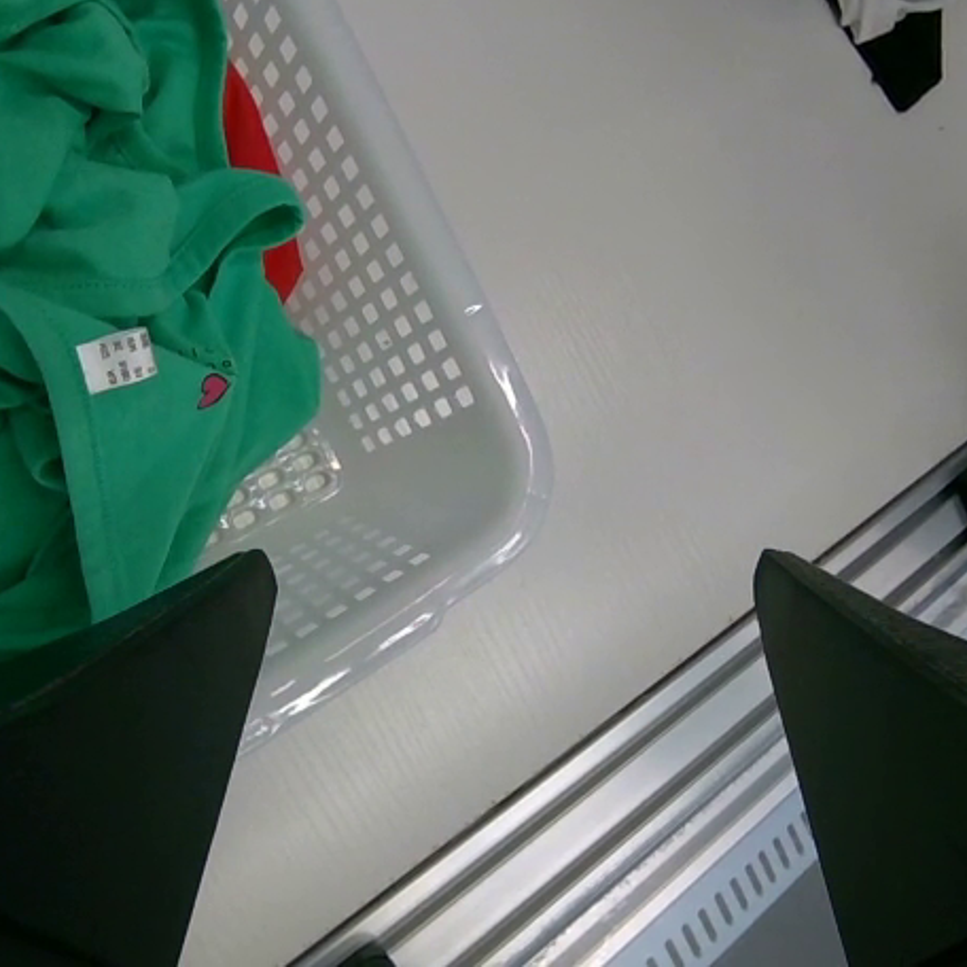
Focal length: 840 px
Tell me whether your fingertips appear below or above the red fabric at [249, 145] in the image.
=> below
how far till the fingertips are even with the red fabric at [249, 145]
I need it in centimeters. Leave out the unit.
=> 18.5
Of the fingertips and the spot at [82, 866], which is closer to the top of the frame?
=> the fingertips
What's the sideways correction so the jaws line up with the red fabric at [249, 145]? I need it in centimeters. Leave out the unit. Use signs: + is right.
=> -9.2
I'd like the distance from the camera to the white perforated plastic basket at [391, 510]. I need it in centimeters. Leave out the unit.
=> 31.3
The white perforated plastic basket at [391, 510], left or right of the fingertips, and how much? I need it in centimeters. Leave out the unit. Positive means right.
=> -4.7
